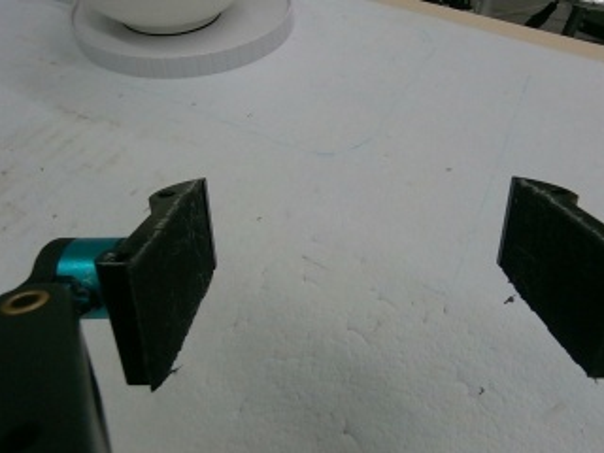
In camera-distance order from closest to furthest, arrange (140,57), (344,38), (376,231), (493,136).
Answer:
(376,231) < (493,136) < (140,57) < (344,38)

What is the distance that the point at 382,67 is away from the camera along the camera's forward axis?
0.944 feet

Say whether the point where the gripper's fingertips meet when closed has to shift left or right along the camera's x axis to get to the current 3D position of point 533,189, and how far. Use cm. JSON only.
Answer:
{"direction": "right", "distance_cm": 4.0}

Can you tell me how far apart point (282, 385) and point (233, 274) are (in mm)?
54

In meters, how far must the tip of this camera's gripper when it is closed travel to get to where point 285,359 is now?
0.068

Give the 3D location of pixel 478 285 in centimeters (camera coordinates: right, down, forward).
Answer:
(7.8, 2.6, 17.6)

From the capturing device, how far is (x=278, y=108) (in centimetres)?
25.9

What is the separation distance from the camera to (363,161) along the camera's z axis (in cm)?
22.7

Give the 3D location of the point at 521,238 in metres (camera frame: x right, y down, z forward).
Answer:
(0.054, 0.003, 0.098)

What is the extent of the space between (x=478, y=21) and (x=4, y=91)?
1.163 feet

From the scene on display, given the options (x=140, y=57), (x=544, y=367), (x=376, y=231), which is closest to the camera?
(x=544, y=367)

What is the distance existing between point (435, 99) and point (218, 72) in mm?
148

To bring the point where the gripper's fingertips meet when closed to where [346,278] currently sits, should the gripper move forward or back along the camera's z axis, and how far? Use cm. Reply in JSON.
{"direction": "forward", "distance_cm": 6.8}

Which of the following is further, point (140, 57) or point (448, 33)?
point (448, 33)

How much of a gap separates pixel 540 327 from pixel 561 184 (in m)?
0.092

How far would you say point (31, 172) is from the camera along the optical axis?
0.742ft

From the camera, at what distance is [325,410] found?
0.479 feet

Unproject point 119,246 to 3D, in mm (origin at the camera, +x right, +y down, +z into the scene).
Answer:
(-34, 4, 79)

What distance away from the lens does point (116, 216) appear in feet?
0.674

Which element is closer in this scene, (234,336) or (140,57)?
(234,336)

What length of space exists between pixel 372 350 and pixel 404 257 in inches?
1.87

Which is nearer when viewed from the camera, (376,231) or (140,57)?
(376,231)

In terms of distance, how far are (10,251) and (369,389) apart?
170 mm

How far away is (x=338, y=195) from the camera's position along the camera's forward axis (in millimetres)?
211

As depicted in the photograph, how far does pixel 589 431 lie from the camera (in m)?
0.138

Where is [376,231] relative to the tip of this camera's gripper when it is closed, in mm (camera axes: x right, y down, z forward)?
(21, -4, 84)

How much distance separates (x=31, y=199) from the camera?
0.701ft
